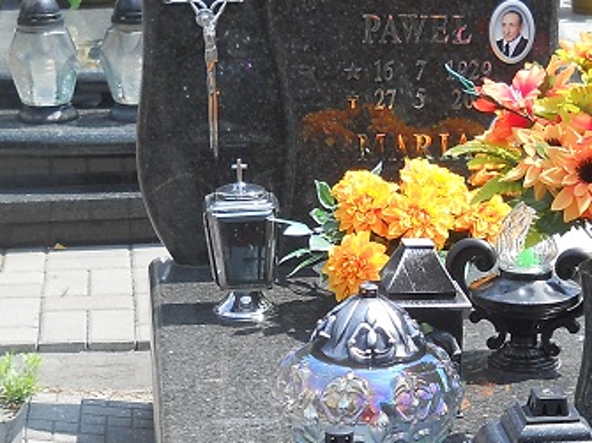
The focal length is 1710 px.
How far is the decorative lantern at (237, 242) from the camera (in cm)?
312.7
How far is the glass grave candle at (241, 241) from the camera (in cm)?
312.7
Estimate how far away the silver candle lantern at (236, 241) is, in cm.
312.7
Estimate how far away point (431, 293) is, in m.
2.714
